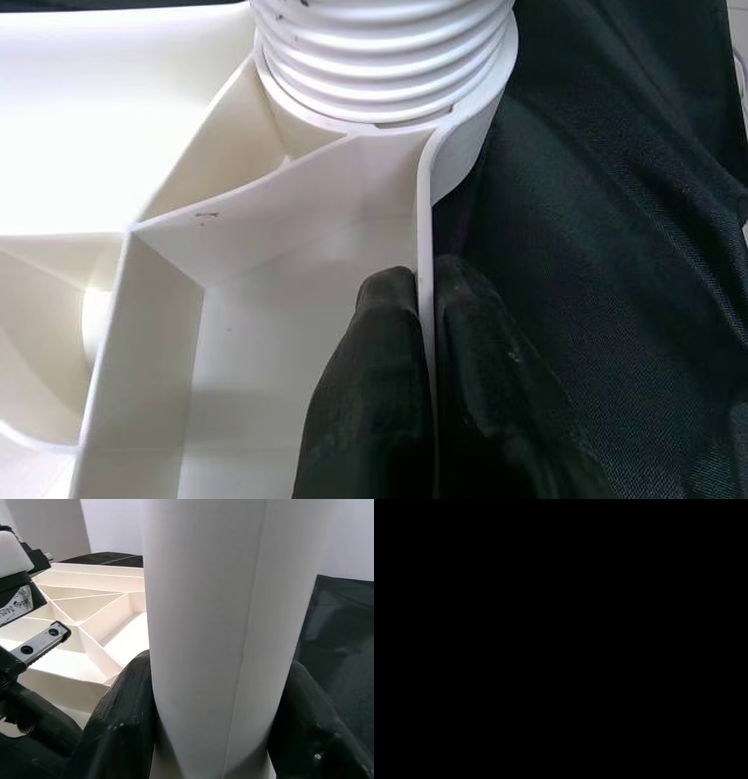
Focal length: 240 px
Q1. At what distance from the camera does the spot at pixel (x=175, y=671) appear, in m? Round it. Just the number.
A1. 0.06

Q2. At what distance from the camera does the leg located at (x=204, y=615) appear, in m? Round it. Just the number.
A2. 0.05

Q3. At what distance from the camera does the spot at pixel (x=181, y=771) appear, in m? Round it. Just the number.
A3. 0.06

Q4. At what distance from the camera does the spot at pixel (x=219, y=676) appear, in m? Round it. Just the number.
A4. 0.05

Q5. At what distance from the camera does the spot at pixel (x=164, y=618) appear, in m? Round it. Just the number.
A5. 0.05

Q6. At what distance from the camera does the spot at pixel (x=168, y=685) appear, in m? Round it. Just the number.
A6. 0.06

Q7. Guess how far the spot at pixel (x=150, y=694) is from the lens. Use m. Round it. Just the number.
A7. 0.06

